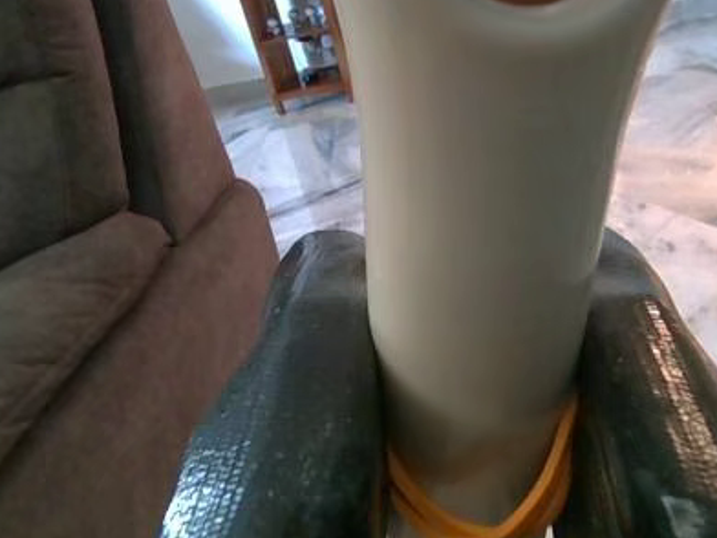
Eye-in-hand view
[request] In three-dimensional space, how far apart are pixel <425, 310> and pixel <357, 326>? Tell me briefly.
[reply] About 1.0 cm.
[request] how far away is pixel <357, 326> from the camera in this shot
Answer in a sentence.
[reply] That's 7.0 cm.
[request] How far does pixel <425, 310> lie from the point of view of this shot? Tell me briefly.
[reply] Looks like 6.2 cm.
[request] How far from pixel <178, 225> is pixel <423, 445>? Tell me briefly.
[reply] About 91.9 cm.
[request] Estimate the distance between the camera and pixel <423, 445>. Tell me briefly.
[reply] Looks like 7.0 cm.
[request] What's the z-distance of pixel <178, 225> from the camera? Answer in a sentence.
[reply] It's roughly 95.6 cm from the lens.
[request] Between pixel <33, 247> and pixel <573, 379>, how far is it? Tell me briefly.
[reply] Approximately 88.5 cm.
